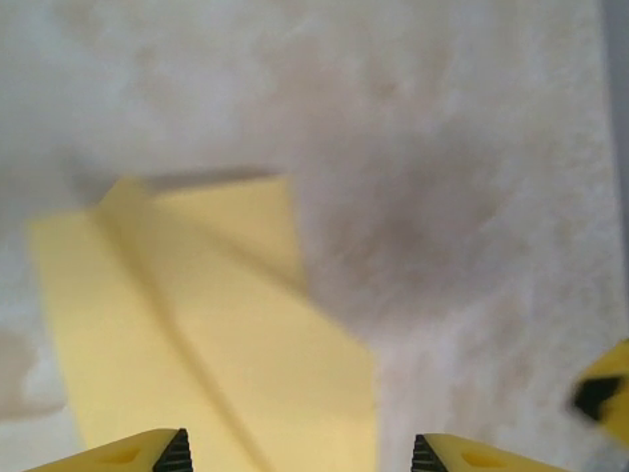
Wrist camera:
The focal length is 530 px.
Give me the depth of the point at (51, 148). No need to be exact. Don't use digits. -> six inches
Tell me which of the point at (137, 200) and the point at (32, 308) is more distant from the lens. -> the point at (137, 200)
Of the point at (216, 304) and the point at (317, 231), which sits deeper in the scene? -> the point at (317, 231)
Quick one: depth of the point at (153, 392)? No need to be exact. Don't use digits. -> six inches
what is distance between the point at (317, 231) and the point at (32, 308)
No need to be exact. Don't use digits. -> five inches
